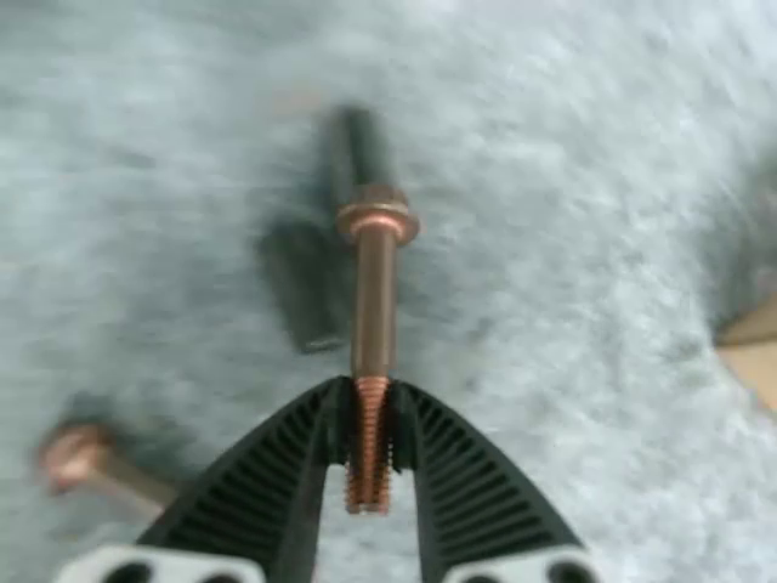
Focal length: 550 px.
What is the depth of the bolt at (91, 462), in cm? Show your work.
True size ≈ 3.2 cm
Opposite edges: (42, 449), (160, 481)
Apparent size = √((160 - 42)² + (481 - 449)²) = 122 px
Distance = focal length · true size / apparent size = 550 · 3.2 / 122 = 14.4 cm
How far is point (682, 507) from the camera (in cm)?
15.2
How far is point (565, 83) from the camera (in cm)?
17.3
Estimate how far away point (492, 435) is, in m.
0.152
